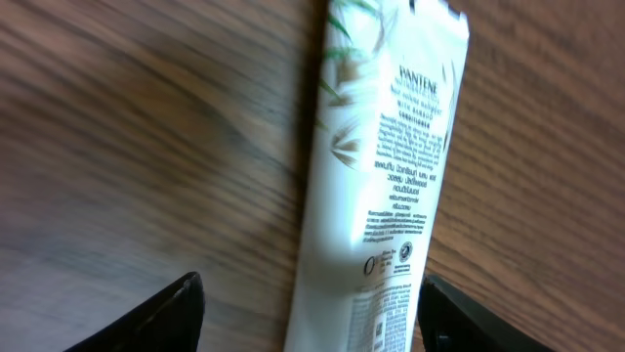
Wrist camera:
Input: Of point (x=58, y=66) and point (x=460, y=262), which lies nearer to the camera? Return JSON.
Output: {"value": "point (x=58, y=66)"}
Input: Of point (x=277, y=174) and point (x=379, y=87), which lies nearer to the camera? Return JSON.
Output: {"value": "point (x=379, y=87)"}
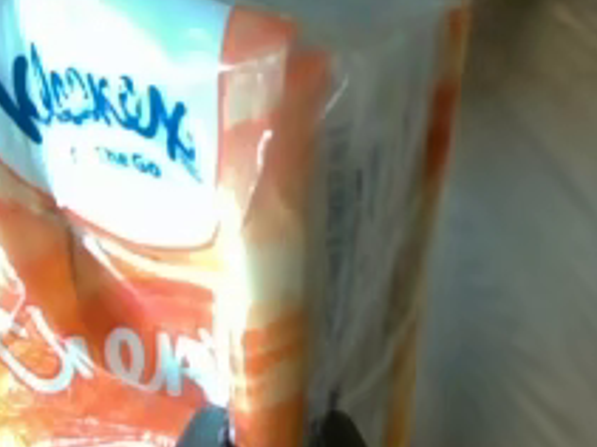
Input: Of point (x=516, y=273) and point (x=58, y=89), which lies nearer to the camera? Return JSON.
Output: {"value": "point (x=58, y=89)"}
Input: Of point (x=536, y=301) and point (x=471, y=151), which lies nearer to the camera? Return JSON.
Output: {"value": "point (x=536, y=301)"}
